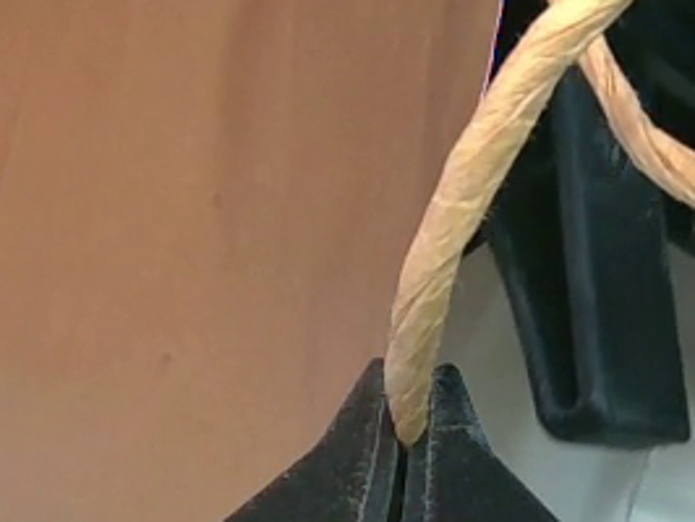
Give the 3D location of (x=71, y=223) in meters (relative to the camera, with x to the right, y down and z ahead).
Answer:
(-0.061, -0.008, 0.235)

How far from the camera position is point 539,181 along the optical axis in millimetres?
134

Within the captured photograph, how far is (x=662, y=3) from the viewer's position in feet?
0.46

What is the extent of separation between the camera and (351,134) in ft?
0.54

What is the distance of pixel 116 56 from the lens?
232 mm

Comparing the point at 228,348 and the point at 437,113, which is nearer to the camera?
the point at 437,113

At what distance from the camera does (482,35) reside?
0.15 meters

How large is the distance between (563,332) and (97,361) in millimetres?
116

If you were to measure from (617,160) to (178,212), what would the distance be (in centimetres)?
9.7

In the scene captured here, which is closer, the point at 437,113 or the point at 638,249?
the point at 638,249

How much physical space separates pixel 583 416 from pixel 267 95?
9.2 centimetres

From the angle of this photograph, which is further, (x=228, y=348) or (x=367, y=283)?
(x=228, y=348)

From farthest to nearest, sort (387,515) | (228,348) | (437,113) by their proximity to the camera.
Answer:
(228,348) → (437,113) → (387,515)

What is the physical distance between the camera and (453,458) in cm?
10.4

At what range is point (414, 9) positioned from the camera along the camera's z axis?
0.16m

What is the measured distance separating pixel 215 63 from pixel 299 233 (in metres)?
0.05

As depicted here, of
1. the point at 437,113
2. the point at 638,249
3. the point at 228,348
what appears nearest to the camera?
the point at 638,249

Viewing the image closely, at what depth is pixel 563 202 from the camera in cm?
12.6

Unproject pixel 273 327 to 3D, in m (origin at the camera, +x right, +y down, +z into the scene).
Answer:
(-0.012, 0.011, 0.169)

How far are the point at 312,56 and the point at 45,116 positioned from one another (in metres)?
0.10

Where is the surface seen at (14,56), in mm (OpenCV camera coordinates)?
(-86, -53, 276)

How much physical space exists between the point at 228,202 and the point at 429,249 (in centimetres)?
8.3

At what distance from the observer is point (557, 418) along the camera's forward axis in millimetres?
120
